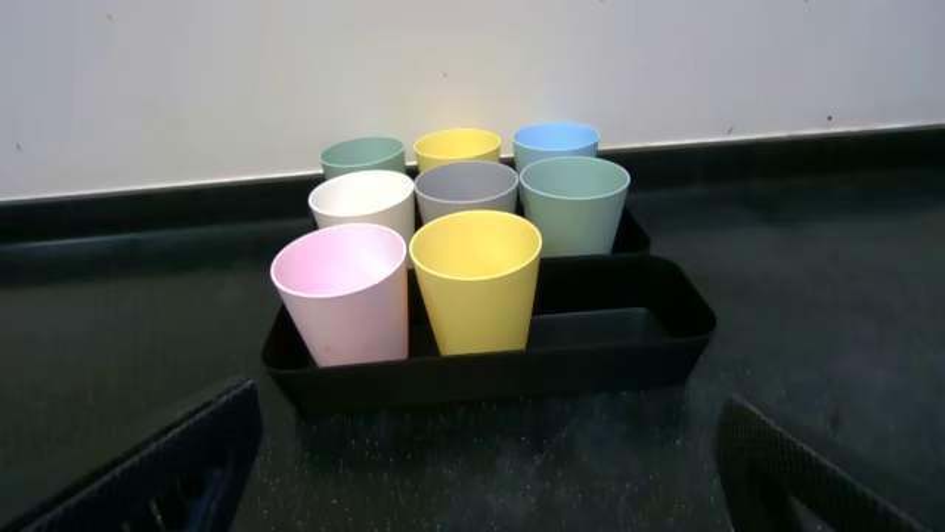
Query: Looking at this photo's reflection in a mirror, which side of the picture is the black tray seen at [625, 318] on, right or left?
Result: left
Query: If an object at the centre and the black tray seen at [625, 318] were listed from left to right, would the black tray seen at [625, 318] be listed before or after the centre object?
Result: after
